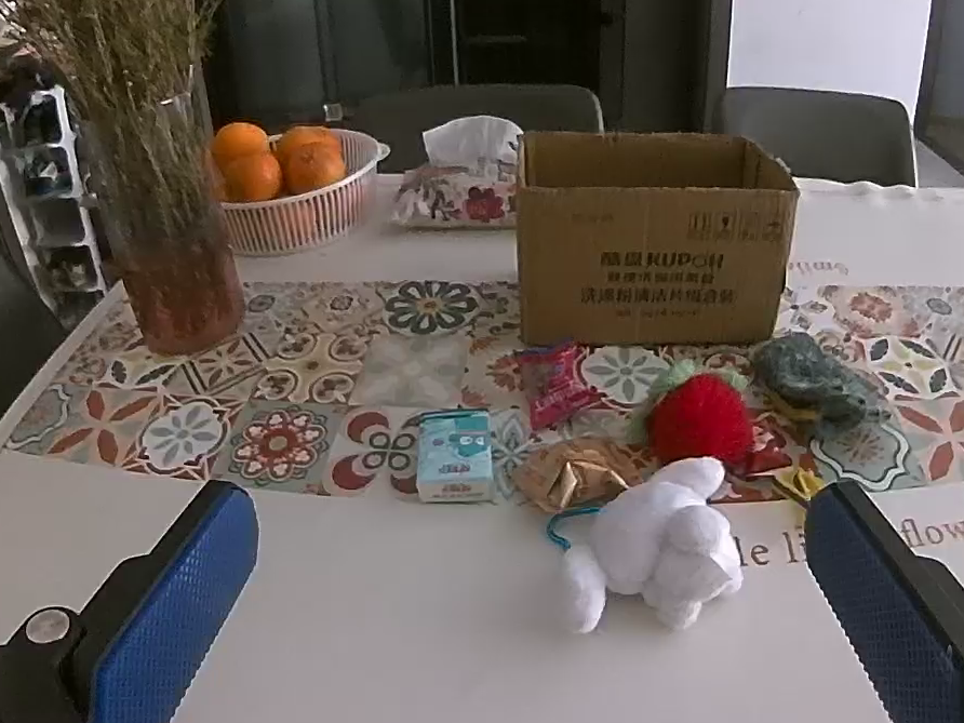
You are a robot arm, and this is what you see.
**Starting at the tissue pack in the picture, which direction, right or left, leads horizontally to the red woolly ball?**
right

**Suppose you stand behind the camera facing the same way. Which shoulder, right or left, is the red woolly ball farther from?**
left

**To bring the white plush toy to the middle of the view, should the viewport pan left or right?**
right

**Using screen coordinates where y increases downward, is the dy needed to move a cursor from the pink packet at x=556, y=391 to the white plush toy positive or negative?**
positive

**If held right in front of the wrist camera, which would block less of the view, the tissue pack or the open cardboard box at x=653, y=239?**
the tissue pack

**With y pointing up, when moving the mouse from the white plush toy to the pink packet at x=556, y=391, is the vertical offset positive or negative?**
positive

